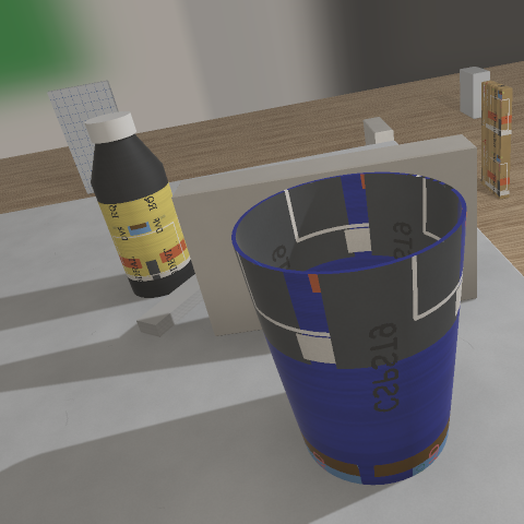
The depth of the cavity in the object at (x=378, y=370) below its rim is 4 inches.
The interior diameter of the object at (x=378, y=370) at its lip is 3 inches.
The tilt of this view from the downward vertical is 63 deg.
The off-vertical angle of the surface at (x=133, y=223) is 0 deg.
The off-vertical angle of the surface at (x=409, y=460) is 5 deg.
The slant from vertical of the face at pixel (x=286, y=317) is 5 deg.
